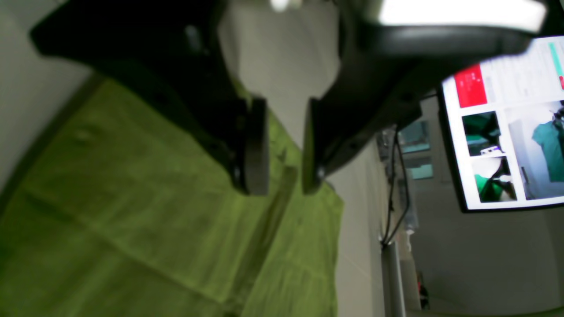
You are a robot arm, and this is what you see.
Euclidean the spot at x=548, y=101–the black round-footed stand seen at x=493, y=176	not in the image
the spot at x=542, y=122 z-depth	518 millimeters
